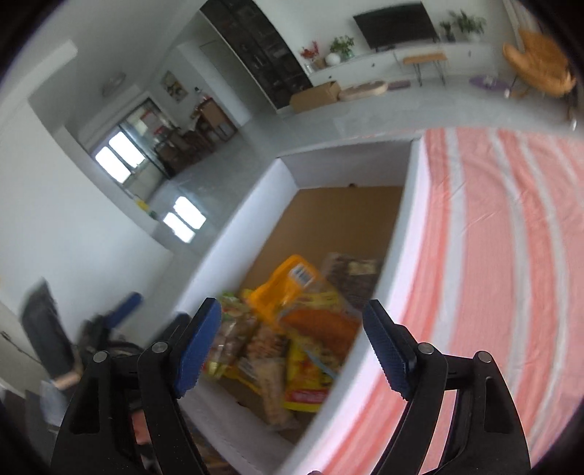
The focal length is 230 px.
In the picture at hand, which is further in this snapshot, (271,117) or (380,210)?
(271,117)

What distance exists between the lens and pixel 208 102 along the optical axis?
11.479 feet

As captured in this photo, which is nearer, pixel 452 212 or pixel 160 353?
pixel 160 353

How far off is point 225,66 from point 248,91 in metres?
0.718

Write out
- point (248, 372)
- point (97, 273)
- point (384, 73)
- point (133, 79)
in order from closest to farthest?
point (248, 372) → point (97, 273) → point (384, 73) → point (133, 79)

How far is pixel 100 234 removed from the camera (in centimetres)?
164.6

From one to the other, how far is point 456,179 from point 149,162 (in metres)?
4.984

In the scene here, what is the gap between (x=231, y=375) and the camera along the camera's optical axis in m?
0.271

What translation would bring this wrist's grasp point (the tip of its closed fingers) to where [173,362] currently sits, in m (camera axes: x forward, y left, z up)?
(-0.066, 0.042, -0.006)

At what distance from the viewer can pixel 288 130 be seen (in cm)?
255.4

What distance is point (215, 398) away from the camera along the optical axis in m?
0.252

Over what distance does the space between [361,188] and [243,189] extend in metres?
1.979

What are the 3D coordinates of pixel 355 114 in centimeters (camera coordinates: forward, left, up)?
(194.6, -66.5, 129.1)

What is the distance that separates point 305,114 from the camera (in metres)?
2.677

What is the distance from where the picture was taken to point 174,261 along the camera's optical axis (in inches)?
89.10

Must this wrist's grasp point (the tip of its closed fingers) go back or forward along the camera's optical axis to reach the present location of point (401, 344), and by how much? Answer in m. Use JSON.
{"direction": "back", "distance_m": 0.058}

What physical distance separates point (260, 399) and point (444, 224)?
0.333 m

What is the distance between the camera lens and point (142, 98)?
3462mm

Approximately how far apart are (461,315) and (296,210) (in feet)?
1.102

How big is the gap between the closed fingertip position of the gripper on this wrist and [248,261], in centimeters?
31.9

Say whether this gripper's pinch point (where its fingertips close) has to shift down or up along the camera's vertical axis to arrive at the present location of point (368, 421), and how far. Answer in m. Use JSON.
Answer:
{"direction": "down", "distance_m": 0.147}

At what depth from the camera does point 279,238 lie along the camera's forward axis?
410 mm

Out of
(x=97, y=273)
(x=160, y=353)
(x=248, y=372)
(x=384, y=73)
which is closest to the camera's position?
(x=160, y=353)

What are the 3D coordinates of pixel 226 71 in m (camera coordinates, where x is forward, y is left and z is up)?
(3.200, 1.172, 3.183)

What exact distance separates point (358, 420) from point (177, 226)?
2.889 metres

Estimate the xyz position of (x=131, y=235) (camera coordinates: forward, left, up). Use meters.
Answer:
(1.934, 1.656, 0.072)
